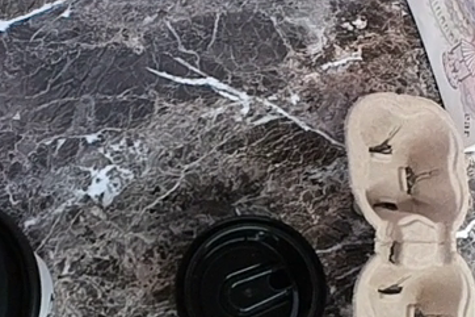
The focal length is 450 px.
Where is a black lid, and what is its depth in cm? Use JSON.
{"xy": [249, 284], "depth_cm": 27.3}
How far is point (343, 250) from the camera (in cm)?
31.9
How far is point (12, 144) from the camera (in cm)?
30.5
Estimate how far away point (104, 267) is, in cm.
29.9
